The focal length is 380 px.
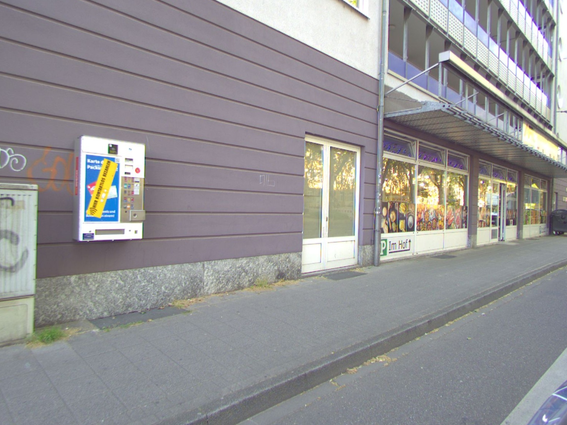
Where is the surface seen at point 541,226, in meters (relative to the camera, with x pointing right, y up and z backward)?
(13.44, -0.67, -20.76)

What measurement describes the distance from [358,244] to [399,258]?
1706 millimetres

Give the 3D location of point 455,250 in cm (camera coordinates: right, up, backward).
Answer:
(512, -108, -1171)

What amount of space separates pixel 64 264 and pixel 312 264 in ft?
13.9

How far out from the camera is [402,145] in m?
11.5

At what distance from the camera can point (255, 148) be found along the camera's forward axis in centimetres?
575

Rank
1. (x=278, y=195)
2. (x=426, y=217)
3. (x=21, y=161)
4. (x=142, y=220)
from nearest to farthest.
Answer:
(x=21, y=161)
(x=142, y=220)
(x=278, y=195)
(x=426, y=217)

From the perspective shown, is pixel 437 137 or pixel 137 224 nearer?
pixel 137 224

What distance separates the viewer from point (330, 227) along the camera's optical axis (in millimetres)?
7405

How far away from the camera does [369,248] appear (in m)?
8.18

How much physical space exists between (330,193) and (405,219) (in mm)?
3145

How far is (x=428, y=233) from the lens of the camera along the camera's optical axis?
34.9ft

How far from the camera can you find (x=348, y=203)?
7.87 m

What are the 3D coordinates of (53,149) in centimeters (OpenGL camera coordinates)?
(-233, 61, -369)

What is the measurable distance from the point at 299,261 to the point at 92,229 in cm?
363

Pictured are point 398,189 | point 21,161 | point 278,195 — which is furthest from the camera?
point 398,189

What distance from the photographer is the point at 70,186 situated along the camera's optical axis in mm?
3823

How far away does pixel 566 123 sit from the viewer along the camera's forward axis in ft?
79.7

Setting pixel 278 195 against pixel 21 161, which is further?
pixel 278 195

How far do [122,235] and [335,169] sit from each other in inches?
180

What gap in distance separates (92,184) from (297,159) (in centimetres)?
348

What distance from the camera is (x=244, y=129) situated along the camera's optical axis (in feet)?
18.2

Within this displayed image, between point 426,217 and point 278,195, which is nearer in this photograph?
point 278,195
